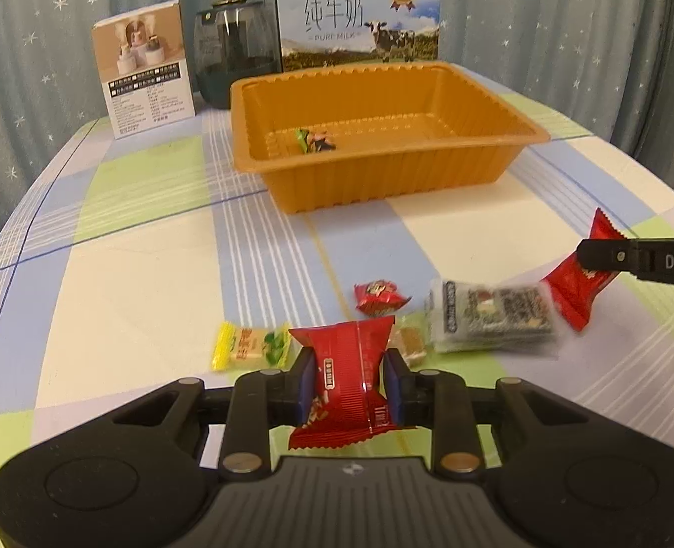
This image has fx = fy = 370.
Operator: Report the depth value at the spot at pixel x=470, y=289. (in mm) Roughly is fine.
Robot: 212 millimetres.
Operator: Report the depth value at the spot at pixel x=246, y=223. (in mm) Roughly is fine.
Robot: 301 millimetres.
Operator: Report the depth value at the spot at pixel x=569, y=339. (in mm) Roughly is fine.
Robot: 204 millimetres.
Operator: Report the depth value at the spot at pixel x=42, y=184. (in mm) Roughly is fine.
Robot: 390 millimetres.
